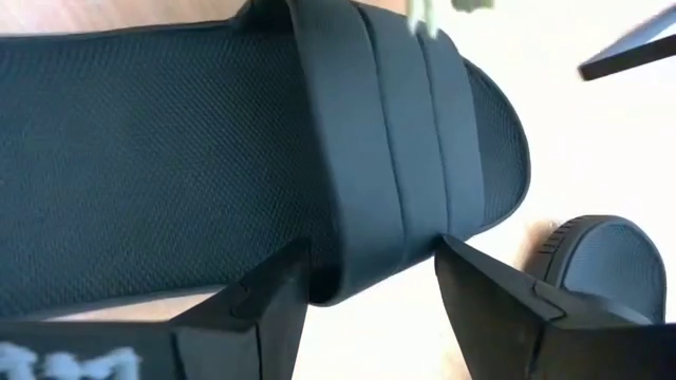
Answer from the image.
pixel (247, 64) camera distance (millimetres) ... 131
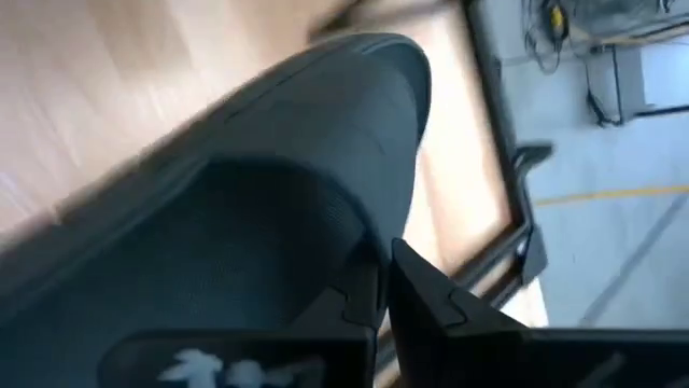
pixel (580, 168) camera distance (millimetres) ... 2456
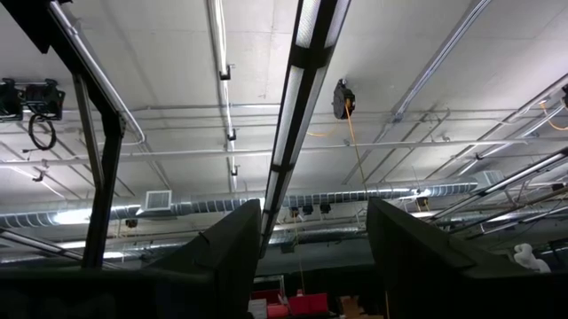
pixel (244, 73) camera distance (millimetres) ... 2223
